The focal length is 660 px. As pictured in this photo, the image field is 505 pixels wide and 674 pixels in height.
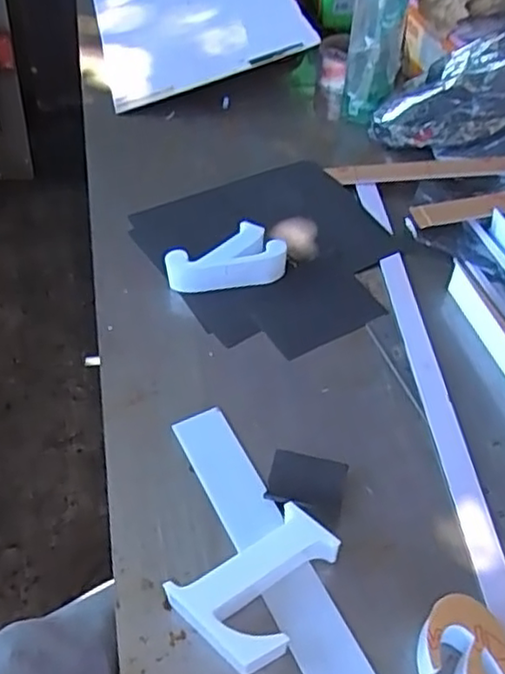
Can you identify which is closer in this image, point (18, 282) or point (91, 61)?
point (91, 61)

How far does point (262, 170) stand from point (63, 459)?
93.3cm

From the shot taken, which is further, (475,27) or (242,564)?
(475,27)

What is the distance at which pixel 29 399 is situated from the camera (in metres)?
1.743

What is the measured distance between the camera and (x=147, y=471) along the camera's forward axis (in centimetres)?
65.2

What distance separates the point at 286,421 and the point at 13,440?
119.3 cm

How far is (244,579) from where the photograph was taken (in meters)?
0.533

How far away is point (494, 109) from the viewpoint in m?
0.927

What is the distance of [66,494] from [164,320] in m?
0.860

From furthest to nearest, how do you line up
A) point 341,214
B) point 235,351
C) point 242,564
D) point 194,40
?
point 194,40
point 341,214
point 235,351
point 242,564

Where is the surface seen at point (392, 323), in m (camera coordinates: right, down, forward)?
(0.161, -0.015, 0.760)

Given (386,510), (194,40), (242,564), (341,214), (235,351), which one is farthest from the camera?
(194,40)

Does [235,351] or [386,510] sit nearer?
[386,510]

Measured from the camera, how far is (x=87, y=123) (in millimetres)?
1022

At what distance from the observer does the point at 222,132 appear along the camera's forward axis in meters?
0.994

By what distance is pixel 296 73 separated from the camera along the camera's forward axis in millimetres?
1189

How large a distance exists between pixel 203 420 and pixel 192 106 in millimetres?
580

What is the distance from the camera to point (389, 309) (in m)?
0.777

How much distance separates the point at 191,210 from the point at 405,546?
52.3 centimetres

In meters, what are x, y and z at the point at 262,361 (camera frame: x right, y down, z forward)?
(0.011, 0.027, 0.724)

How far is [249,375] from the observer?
0.713 meters

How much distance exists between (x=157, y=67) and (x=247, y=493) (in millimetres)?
780

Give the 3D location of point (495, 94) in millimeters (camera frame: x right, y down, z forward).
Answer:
(332, -331, 908)
